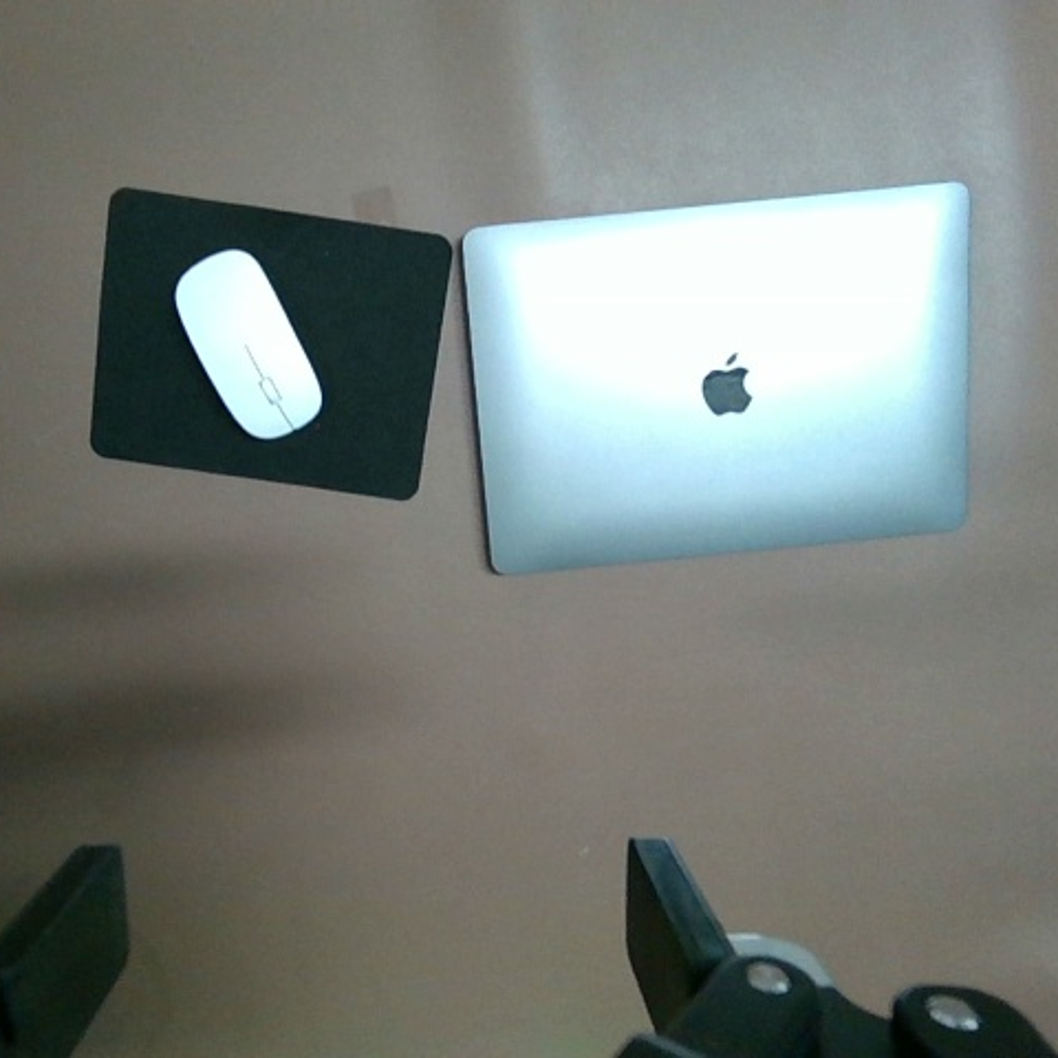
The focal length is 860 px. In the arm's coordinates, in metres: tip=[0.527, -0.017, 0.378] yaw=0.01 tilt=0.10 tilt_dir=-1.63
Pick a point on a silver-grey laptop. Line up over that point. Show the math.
Silver-grey laptop: at (708, 380)
Going straight down, the gripper lands at: (421, 522)
Error right in the image ~ 0.177 m
Error up in the image ~ 0.084 m
Image right, in the arm's axes = (cos(yaw), sin(yaw)) = (cos(0.01), sin(0.01)) = (1.000, 0.010)
Image up, in the arm's axes = (-sin(yaw), cos(yaw)) = (-0.010, 1.000)
Move = error right * image right + error up * image up = 0.177 * (1.000, 0.010) + 0.084 * (-0.010, 1.000) = (0.176, 0.086) m
New position = tip + move = (0.527, -0.017) + (0.176, 0.086) = (0.703, 0.069) m
Length of the move = sqrt(0.176**2 + 0.086**2) = 0.196 m
Already lined up (within 0.02 m)? 0.196 >= 0.02, so no
